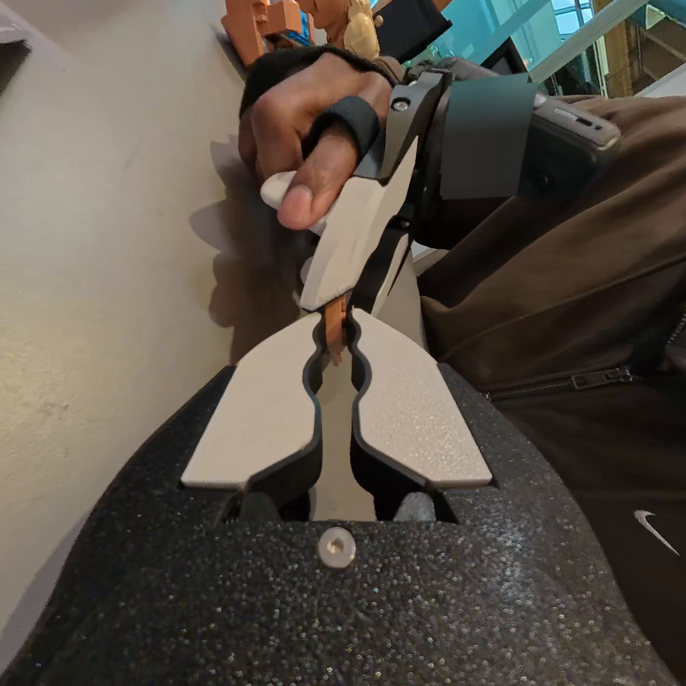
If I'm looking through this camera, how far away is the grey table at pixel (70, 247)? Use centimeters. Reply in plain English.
Maybe 11.5 centimetres.
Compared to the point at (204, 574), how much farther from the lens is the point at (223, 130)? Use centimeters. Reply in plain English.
That's about 16.3 centimetres.
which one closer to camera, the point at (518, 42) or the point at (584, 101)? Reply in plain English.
The point at (584, 101) is closest.
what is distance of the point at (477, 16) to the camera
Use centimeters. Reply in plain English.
The depth is 357.0 centimetres.
